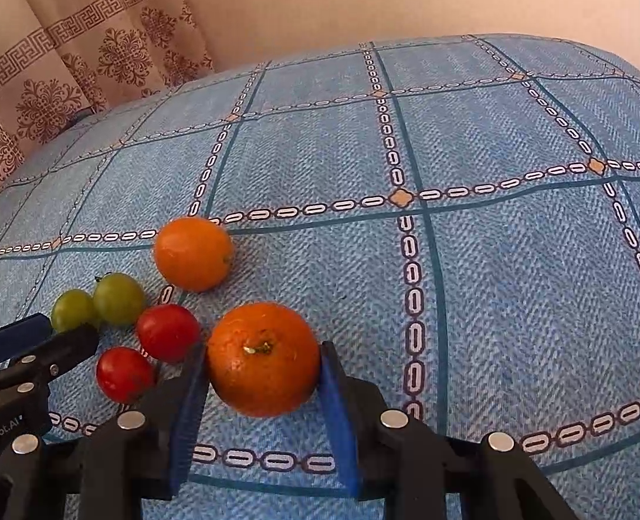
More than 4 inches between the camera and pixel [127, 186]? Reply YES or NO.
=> YES
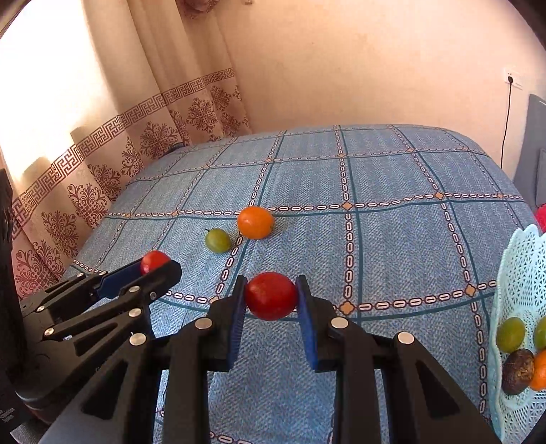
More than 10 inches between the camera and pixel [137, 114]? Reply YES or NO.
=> YES
